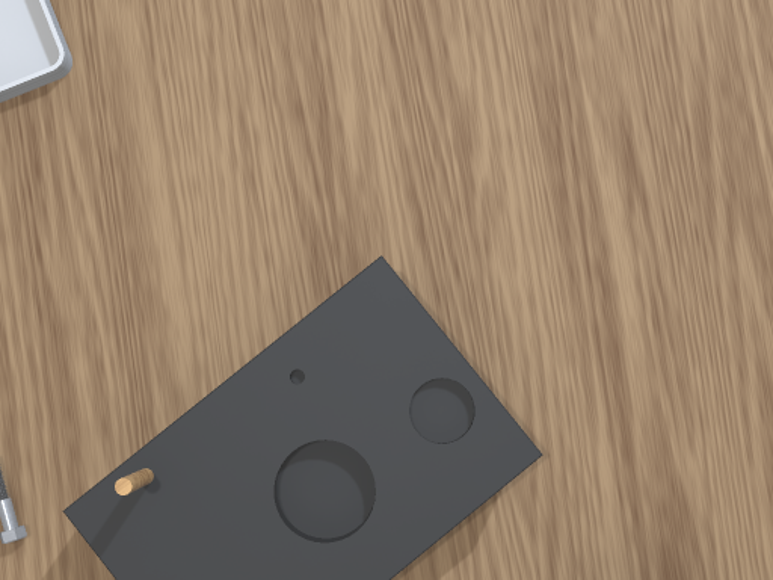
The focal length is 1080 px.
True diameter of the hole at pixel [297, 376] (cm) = 0.5
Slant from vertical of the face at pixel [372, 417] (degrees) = 90
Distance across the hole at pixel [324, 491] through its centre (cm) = 3.1
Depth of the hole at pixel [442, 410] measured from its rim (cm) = 0.4
